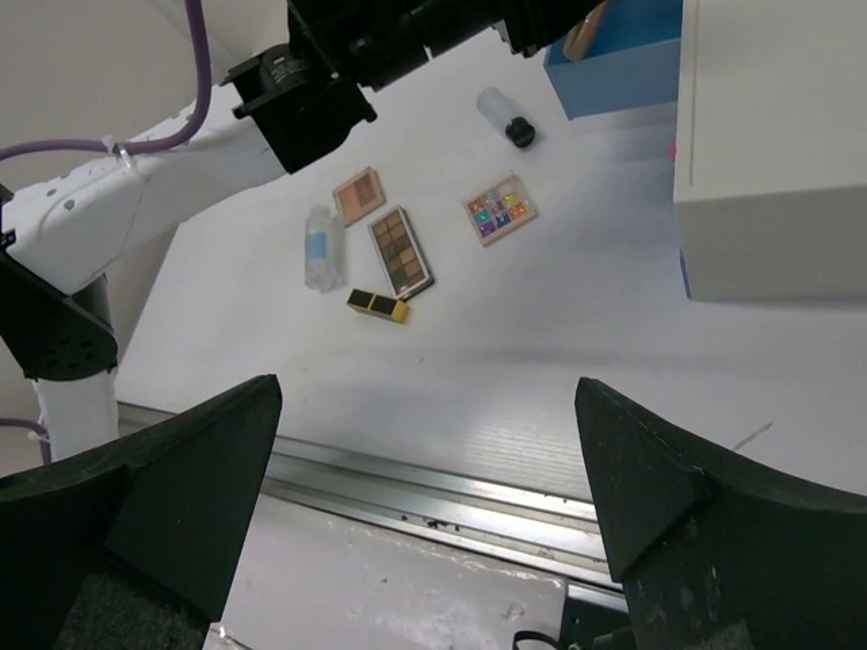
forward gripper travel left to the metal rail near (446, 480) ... 5.4 inches
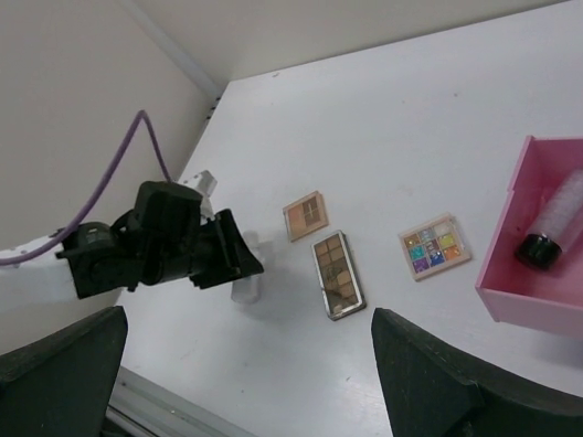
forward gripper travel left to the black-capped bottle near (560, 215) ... 7.2 inches
